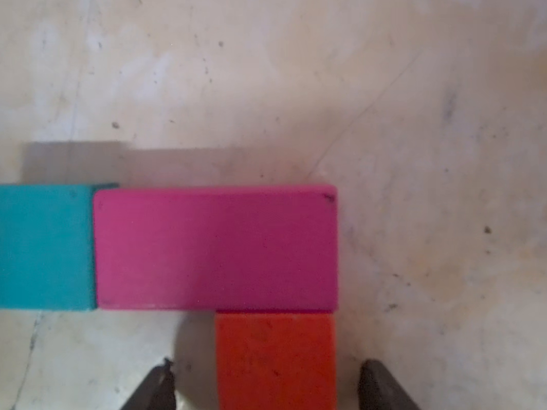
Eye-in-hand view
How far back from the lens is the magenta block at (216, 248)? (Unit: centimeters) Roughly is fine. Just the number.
8

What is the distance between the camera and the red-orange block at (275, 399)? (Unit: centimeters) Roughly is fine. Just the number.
9

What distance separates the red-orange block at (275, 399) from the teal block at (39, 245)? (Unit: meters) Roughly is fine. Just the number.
0.07

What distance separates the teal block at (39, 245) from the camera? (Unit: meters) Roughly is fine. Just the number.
0.08

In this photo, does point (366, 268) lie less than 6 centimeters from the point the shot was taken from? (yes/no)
No

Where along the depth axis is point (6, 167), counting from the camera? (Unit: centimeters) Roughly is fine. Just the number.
10

